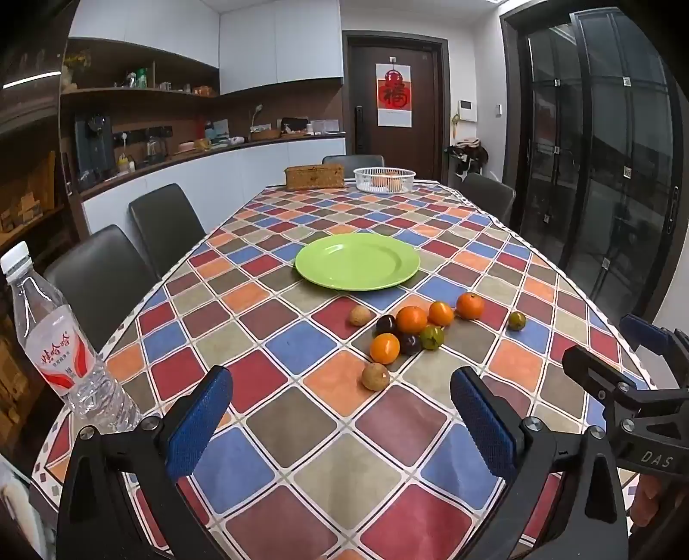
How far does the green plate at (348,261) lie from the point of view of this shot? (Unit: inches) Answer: 19.0 in from the camera.
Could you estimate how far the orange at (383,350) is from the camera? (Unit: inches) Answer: Its depth is about 10.9 in.
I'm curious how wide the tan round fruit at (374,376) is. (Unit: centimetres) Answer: 2.8 cm or so.
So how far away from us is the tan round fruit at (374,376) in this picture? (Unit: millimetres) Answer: Around 248 mm.
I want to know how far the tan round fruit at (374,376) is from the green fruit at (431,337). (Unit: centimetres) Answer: approx 8.8 cm
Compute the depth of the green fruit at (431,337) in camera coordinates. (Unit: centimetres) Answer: About 29.0 cm.
